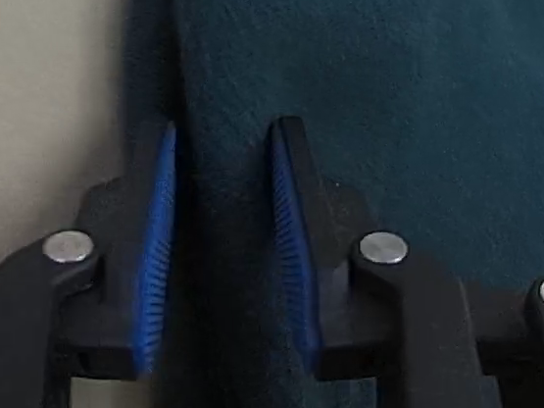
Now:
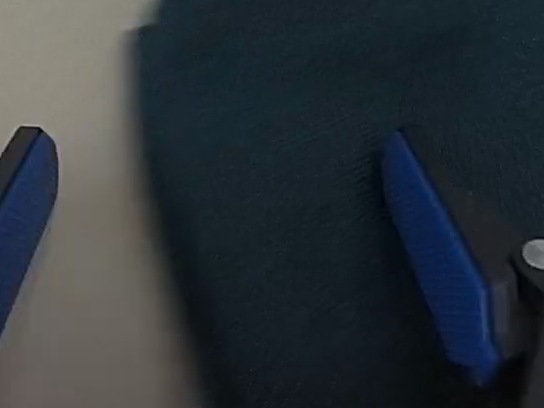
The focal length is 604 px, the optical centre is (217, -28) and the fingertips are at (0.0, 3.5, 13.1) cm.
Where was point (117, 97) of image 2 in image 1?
out of view
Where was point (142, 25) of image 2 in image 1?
out of view
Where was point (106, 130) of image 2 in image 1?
[95, 13]
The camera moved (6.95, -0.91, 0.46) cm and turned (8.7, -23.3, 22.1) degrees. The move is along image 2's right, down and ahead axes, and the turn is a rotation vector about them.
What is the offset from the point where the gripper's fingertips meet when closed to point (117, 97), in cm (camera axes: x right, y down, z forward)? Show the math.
Same point in image 1: out of view, so can't triangulate
Estimated depth ≈ 15.2 cm
Right of the camera = (x − centre x) × depth / focal length = (117 − 217) × 15.2 / 604 = -2.5 cm
Down from the camera = (y − centre y) × depth / focal length = (97 − (-28)) × 15.2 / 604 = 3.1 cm
Offset = (right, down, depth) − fingertips = (-2.5, 3.1, 15.2) − (0.0, 3.5, 13.1) = (-2.5, -0.4, 2.1) cm
Between the fingers? no
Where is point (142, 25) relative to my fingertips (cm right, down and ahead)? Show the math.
Same point in image 1: out of view, so can't triangulate
Estimated depth ≈ 16.4 cm
Right of the camera = (x − centre x) × depth / focal length = (142 − 217) × 16.4 / 604 = -2.0 cm
Down from the camera = (y − centre y) × depth / focal length = (25 − (-28)) × 16.4 / 604 = 1.4 cm
Offset = (right, down, depth) − fingertips = (-2.0, 1.4, 16.4) − (0.0, 3.5, 13.1) = (-2.0, -2.1, 3.3) cm
Between the fingers? no
